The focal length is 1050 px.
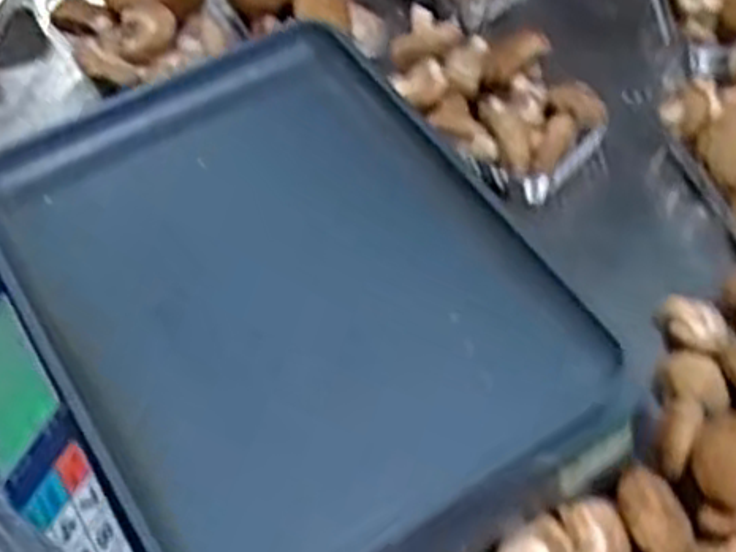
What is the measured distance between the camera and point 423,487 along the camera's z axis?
53.7 cm

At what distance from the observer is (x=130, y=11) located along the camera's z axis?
32.11 inches

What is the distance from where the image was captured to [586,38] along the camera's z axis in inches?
36.14

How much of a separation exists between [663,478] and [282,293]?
0.24 m

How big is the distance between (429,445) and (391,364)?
0.05m

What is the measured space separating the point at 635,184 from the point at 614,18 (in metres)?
0.22

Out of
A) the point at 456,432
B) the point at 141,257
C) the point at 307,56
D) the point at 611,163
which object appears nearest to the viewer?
the point at 456,432

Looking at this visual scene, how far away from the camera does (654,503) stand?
558mm

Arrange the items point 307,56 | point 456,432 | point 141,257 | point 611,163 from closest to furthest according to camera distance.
1. point 456,432
2. point 141,257
3. point 307,56
4. point 611,163

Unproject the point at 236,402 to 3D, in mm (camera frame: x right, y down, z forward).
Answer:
(-69, 68, 575)

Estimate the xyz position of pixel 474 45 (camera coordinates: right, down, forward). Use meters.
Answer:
(0.080, -0.174, 0.790)

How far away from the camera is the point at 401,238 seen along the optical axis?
58.0 cm

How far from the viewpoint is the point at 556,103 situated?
76.4cm

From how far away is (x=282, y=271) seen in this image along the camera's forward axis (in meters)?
0.60

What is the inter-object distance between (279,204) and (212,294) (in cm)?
6.6

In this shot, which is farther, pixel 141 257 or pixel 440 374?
pixel 141 257

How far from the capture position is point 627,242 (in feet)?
2.42

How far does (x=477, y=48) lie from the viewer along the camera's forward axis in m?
0.79

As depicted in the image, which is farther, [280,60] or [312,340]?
[280,60]

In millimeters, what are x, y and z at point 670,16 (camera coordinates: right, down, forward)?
(251, -217, 854)

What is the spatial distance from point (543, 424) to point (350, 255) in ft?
0.48

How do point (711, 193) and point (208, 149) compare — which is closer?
point (208, 149)

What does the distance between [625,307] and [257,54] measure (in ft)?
0.97
